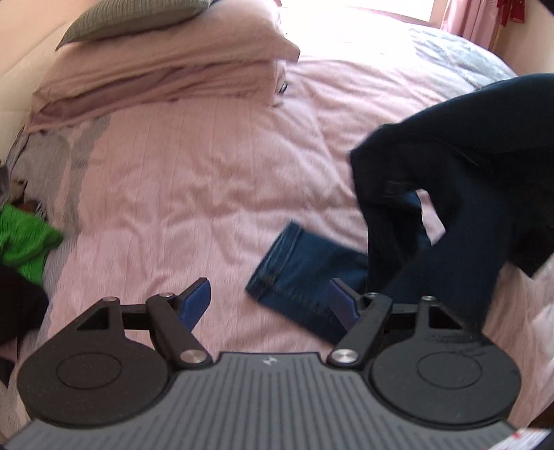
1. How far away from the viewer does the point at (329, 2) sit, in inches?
38.5 inches
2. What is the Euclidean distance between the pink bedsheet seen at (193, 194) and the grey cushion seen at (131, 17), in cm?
47.5 centimetres
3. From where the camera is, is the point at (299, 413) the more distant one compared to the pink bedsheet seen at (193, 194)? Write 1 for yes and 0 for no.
0
